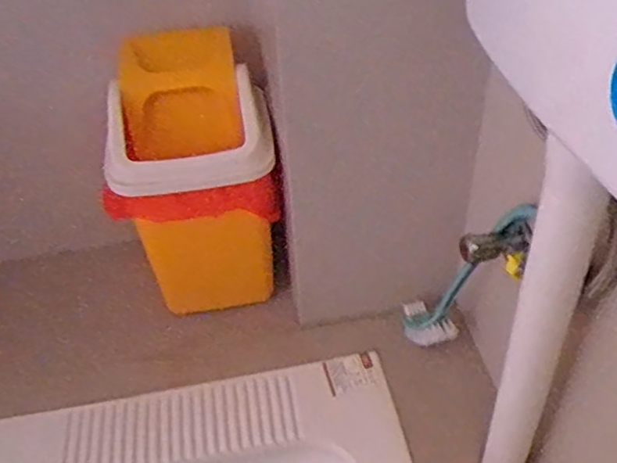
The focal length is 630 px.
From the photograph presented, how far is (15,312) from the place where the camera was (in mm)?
930

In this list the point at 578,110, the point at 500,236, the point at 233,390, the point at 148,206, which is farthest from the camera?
the point at 233,390

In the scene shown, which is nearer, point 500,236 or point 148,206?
point 500,236

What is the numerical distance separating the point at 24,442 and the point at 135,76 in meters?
0.53

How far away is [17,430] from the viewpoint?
2.943 feet

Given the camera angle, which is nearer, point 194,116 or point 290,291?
point 194,116

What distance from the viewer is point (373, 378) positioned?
3.037 feet

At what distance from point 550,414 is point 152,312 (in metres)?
0.60

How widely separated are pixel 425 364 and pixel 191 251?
0.38m

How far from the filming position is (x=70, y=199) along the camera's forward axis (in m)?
0.83

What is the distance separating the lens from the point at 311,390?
91.7 cm

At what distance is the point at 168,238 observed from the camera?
0.90m

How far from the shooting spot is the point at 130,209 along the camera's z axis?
829 mm

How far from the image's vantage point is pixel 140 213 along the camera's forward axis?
848 millimetres

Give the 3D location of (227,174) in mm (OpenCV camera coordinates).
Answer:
(-105, -75, 823)

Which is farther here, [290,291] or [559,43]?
[290,291]

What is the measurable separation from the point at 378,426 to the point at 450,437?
98mm

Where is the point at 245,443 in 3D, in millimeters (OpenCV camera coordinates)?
(-88, 299, 890)

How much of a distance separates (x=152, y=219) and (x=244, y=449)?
340mm

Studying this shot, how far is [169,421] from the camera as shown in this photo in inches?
35.06

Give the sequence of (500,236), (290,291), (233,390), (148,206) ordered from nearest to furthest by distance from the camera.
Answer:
(500,236) → (148,206) → (233,390) → (290,291)

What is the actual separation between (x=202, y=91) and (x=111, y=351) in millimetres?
440

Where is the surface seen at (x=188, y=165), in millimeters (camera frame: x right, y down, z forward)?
(-153, -85, 807)
